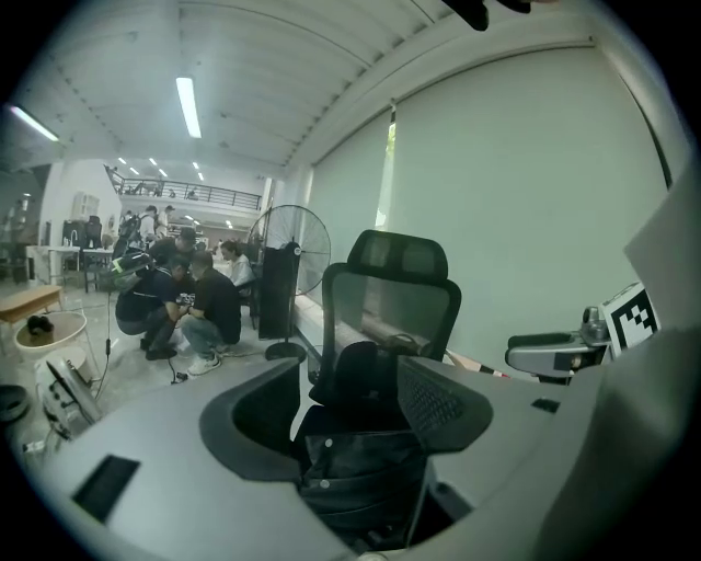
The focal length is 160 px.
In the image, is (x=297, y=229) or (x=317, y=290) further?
(x=317, y=290)

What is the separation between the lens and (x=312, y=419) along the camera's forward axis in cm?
49.2

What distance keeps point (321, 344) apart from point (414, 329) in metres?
1.108

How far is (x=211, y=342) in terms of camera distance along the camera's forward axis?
1.145m

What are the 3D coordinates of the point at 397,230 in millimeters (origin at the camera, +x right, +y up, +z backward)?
(335, 343, -1137)

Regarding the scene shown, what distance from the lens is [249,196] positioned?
4.718m

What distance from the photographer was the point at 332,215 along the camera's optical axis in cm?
186.1

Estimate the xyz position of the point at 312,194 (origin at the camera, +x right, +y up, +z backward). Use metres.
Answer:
(-0.580, 1.312, -2.394)

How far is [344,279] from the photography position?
2.042 ft

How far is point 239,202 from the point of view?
4623 mm

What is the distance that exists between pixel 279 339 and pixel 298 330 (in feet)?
0.790

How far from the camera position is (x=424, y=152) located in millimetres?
948

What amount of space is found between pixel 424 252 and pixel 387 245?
0.474ft

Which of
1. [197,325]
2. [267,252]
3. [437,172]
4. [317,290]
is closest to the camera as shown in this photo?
[437,172]

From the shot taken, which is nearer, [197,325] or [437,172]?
[437,172]

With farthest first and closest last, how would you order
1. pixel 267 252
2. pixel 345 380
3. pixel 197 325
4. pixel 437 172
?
1. pixel 267 252
2. pixel 197 325
3. pixel 437 172
4. pixel 345 380

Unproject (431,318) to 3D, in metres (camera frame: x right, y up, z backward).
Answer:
(0.314, -0.154, -0.599)

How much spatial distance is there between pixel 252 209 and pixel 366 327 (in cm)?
600.3

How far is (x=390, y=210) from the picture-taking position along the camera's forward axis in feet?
3.903

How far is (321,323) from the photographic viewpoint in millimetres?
1583

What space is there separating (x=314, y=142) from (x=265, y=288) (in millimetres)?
2189

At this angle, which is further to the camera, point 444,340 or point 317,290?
point 317,290

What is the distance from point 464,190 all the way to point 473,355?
0.889 meters
